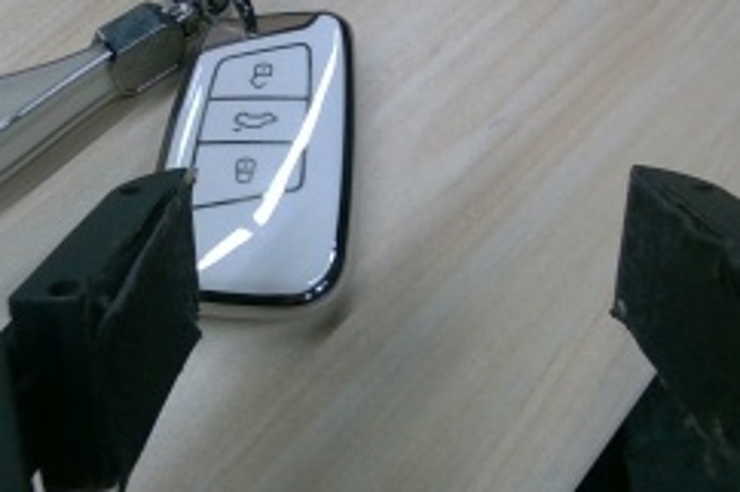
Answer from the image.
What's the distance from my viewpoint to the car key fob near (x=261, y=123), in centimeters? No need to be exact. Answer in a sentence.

The z-distance from the camera to the car key fob near (x=261, y=123) is 13 centimeters.

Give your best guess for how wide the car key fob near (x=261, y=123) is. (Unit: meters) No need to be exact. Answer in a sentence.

The span of the car key fob near (x=261, y=123) from edge to edge is 0.04 meters.

